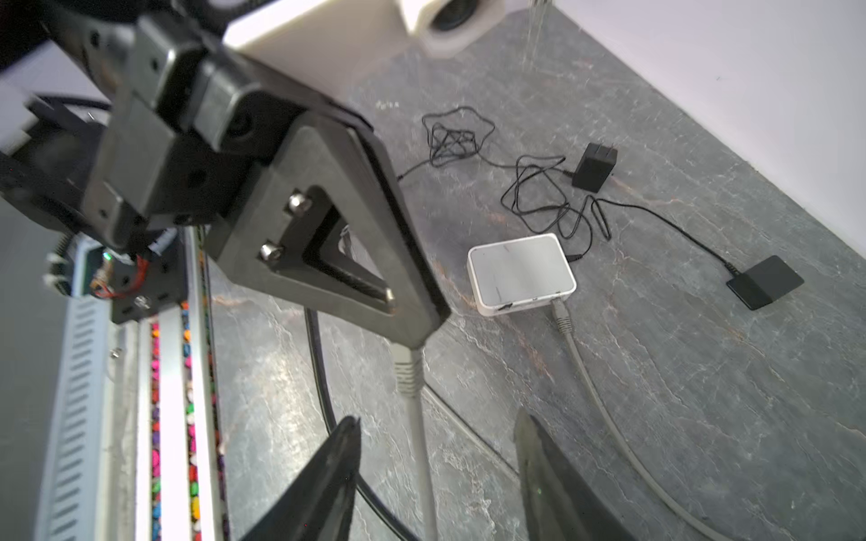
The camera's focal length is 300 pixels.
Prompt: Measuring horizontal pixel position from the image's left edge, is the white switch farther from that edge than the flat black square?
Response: no

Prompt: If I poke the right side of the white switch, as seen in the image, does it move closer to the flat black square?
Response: no

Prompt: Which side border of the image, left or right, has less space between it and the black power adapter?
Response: right

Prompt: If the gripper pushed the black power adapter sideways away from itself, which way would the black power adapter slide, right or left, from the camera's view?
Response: right

